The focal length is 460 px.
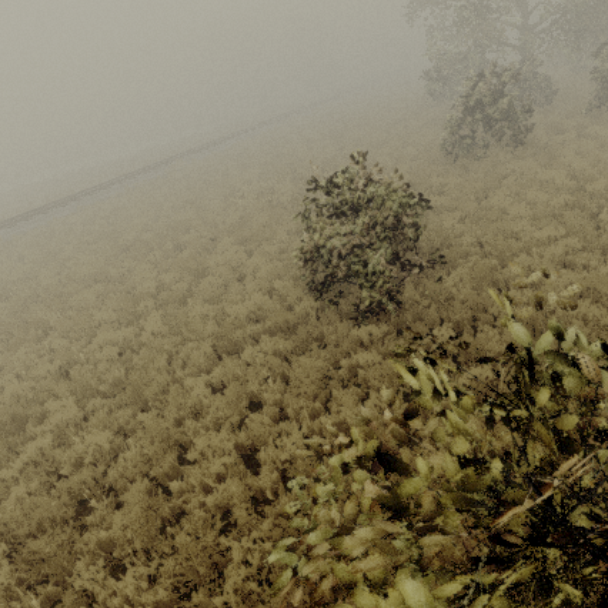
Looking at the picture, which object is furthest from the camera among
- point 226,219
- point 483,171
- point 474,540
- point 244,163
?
point 244,163

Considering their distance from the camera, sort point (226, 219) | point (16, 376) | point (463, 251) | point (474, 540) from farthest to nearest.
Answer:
point (226, 219)
point (16, 376)
point (463, 251)
point (474, 540)

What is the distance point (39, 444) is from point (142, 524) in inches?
101

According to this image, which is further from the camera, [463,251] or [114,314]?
[114,314]

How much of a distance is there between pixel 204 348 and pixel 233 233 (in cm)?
743

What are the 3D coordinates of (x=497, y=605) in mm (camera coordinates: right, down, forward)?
(745, 1154, 1707)

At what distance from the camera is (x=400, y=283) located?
360 inches

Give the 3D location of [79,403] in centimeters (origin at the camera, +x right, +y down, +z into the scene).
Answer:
(-417, 185, 913)

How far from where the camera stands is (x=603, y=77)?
16.7 meters

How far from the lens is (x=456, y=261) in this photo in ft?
32.1

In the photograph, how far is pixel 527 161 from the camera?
13.9m

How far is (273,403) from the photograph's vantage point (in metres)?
7.55

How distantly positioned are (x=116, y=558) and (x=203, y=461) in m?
1.48

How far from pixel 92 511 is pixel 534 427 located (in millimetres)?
6270

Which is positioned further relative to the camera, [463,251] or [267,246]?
[267,246]

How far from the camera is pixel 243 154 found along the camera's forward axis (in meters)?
31.9

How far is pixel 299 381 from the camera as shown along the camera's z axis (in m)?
7.53

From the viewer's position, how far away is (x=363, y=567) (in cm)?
161

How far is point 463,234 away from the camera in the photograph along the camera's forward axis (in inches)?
443

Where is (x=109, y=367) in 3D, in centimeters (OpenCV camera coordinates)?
(-400, 131, 1003)

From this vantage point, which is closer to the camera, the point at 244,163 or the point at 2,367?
the point at 2,367
